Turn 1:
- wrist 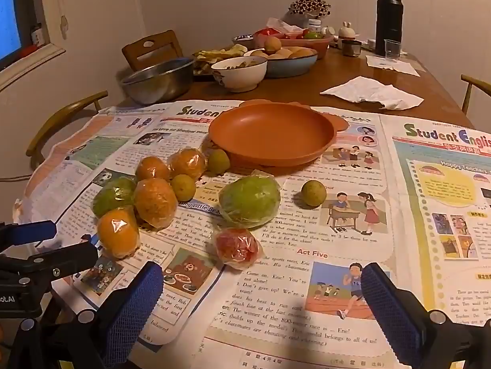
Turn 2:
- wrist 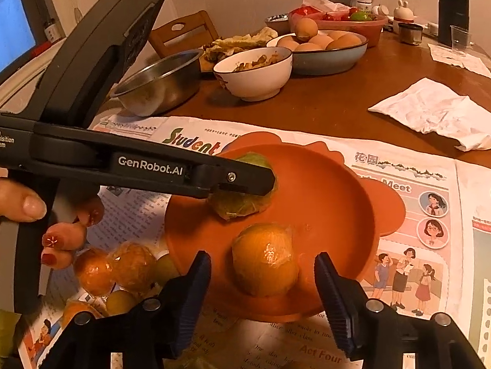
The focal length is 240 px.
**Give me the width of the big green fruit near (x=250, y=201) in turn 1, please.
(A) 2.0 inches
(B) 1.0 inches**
(A)

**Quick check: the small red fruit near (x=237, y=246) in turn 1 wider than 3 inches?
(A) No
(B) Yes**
(A)

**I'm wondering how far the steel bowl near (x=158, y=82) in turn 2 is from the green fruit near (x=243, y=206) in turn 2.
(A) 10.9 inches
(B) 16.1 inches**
(A)

